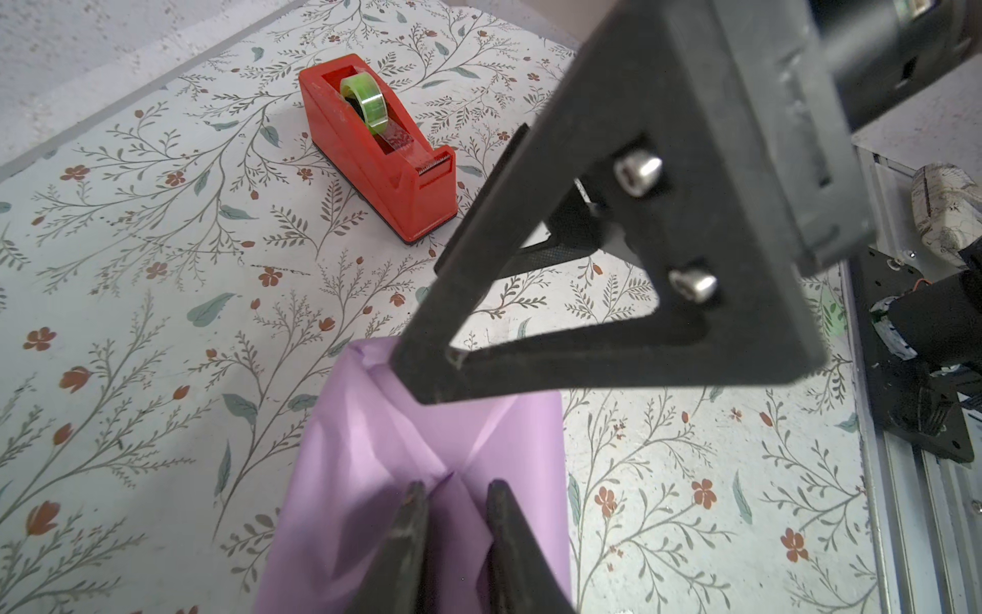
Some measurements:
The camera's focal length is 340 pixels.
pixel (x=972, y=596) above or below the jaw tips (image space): below
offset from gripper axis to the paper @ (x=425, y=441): left: 1 cm, up: 1 cm
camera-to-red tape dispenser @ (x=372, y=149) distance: 27 cm
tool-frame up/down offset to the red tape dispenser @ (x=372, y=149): up: 7 cm
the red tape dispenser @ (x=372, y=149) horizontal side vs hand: left
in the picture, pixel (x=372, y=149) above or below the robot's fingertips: above
